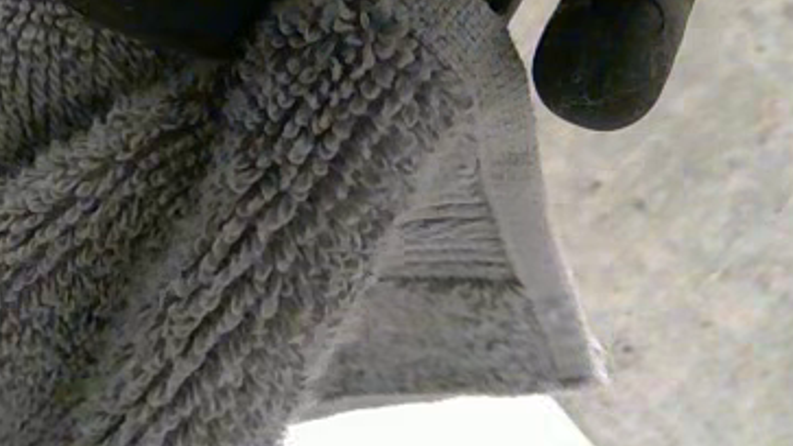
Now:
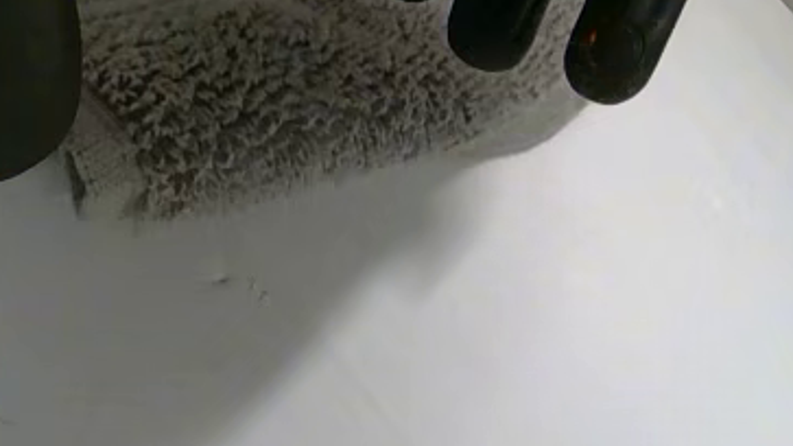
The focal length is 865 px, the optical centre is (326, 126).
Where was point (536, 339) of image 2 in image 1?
out of view
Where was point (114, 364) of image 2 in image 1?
out of view
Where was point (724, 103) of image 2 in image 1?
out of view
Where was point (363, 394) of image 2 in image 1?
out of view
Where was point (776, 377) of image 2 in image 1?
out of view
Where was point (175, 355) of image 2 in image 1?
out of view
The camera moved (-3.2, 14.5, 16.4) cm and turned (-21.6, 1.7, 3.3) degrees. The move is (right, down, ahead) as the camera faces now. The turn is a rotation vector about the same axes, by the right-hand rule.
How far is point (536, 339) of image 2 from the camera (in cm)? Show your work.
Same point in image 1: out of view, so can't triangulate
Depth ≈ 18.6 cm
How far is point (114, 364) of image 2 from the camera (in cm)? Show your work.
Same point in image 1: out of view, so can't triangulate
Depth ≈ 12.7 cm
